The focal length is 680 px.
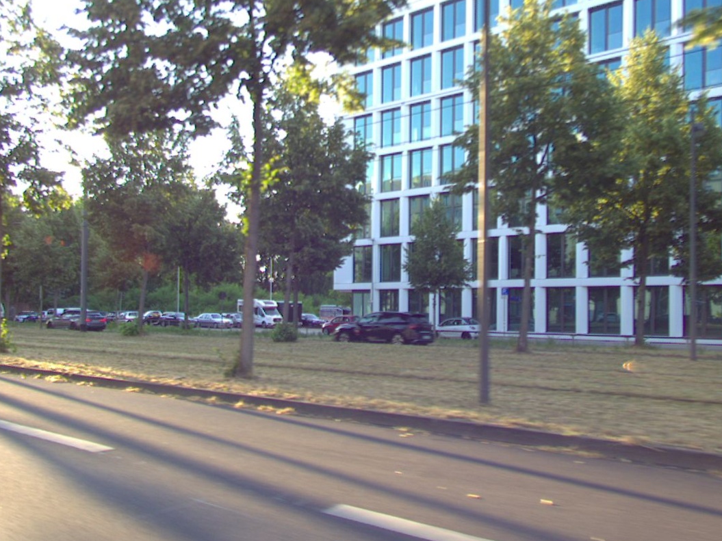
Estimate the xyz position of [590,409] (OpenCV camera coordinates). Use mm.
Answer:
(2843, 1682, 8609)

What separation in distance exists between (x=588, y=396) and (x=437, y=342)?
14227mm

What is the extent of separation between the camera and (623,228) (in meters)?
28.1

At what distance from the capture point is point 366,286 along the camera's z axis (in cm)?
5365

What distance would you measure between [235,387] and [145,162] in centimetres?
2400

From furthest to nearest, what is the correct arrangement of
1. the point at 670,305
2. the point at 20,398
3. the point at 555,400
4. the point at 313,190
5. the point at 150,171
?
the point at 670,305
the point at 150,171
the point at 313,190
the point at 20,398
the point at 555,400

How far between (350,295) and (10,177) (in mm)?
39016

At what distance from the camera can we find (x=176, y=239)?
47443 millimetres

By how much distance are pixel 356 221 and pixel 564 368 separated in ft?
41.4

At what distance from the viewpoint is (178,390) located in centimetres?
1062

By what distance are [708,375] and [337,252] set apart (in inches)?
992

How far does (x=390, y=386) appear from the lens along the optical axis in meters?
11.7

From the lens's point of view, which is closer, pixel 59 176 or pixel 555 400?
pixel 555 400

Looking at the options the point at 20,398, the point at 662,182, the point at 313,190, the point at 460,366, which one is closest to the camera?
the point at 20,398

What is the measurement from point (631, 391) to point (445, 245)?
23562 millimetres

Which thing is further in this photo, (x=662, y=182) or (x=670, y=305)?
(x=670, y=305)

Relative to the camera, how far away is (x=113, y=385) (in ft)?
38.4

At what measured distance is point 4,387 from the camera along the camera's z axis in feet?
39.6

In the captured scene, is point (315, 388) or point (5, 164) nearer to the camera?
point (315, 388)

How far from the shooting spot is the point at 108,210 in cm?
3227

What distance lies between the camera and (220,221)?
4797 cm

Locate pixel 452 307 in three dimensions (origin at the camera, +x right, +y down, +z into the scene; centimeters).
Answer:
(647, 257, 4921)

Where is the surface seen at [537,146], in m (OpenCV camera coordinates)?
(5.38, -3.67, 21.39)
